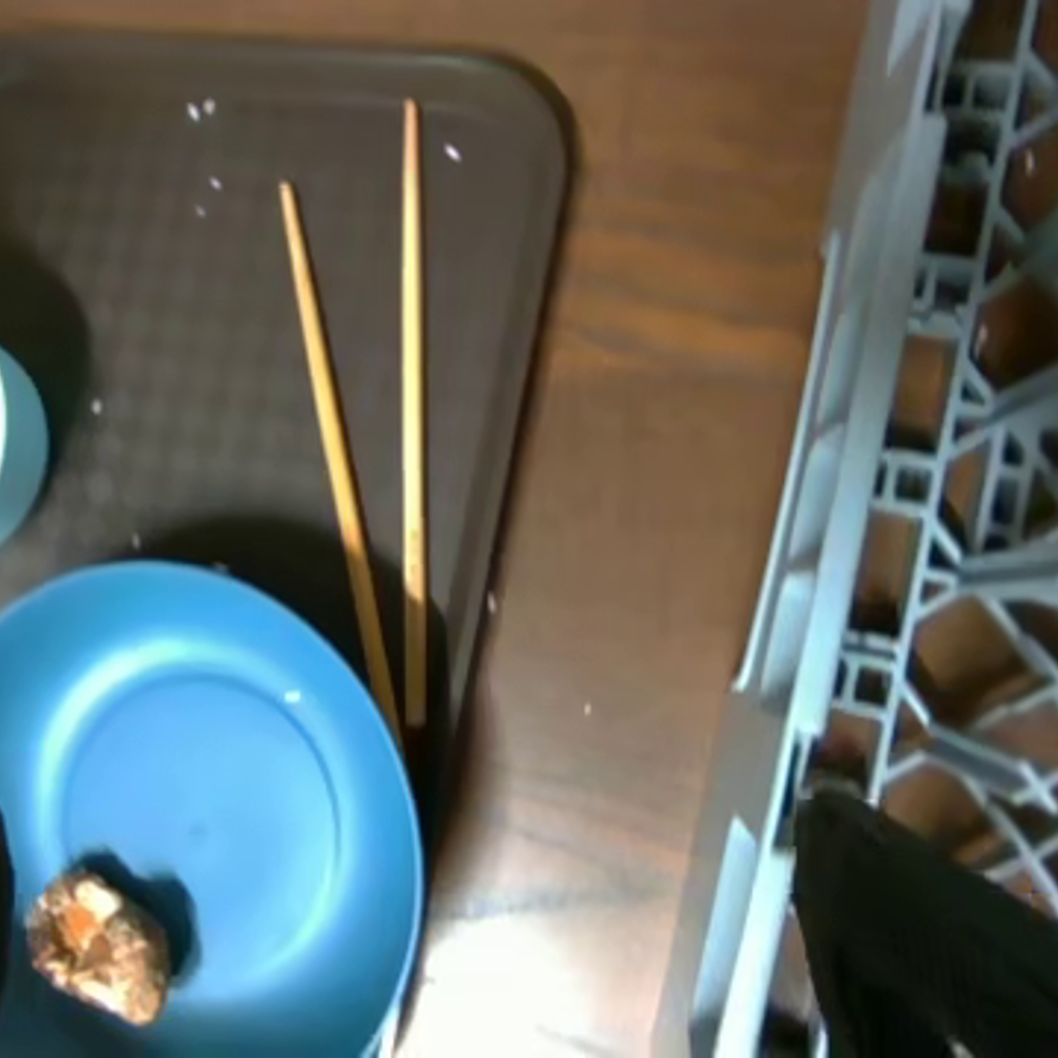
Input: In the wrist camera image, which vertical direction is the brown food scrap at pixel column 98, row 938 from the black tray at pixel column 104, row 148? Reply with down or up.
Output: down
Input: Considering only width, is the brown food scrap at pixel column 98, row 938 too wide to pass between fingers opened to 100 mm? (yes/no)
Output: no
